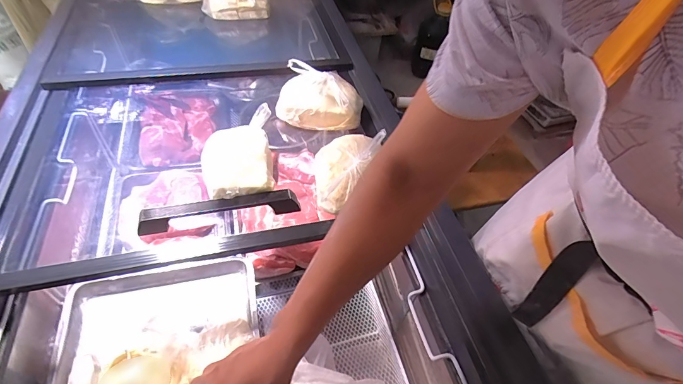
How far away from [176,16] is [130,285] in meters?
0.92

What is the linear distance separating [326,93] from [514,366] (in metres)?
0.62

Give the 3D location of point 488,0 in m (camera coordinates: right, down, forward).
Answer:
(0.100, -0.130, 0.246)

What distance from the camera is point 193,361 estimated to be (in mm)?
611

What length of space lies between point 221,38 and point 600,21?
118.8cm

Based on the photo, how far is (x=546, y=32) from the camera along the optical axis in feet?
0.79

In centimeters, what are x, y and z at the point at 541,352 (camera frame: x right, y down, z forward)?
(31.2, 25.0, 56.5)

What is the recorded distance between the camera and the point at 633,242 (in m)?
0.21

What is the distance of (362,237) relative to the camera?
403 millimetres

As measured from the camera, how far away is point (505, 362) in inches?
21.35

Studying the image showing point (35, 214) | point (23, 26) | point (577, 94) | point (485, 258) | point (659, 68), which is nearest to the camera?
point (659, 68)

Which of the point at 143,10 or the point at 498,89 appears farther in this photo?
the point at 143,10

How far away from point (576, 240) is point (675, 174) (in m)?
0.21

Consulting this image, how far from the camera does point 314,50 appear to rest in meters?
1.28

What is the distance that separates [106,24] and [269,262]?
0.95m

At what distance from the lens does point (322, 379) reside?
0.66 m

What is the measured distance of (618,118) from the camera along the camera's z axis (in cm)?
22.5

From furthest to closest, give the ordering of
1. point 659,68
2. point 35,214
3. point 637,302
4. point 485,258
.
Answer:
point 35,214 > point 485,258 > point 637,302 > point 659,68

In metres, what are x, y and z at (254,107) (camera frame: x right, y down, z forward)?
(-0.313, -0.304, 1.307)

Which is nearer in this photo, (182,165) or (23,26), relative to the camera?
(182,165)

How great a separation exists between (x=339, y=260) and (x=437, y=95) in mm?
204

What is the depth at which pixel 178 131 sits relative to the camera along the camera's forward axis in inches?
46.66

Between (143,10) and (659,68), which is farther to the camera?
(143,10)
